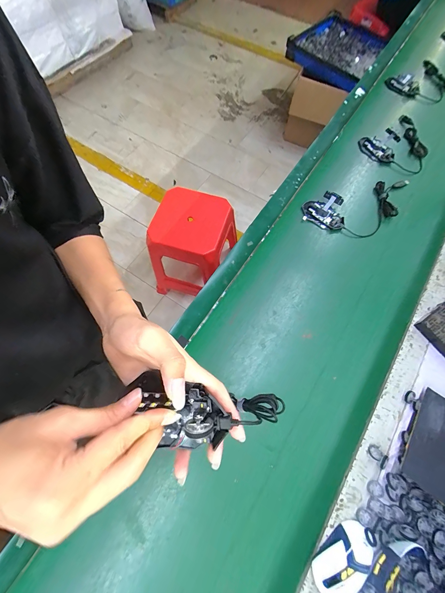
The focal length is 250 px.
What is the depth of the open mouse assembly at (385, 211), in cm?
67.9
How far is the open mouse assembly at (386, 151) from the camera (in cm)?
76.3
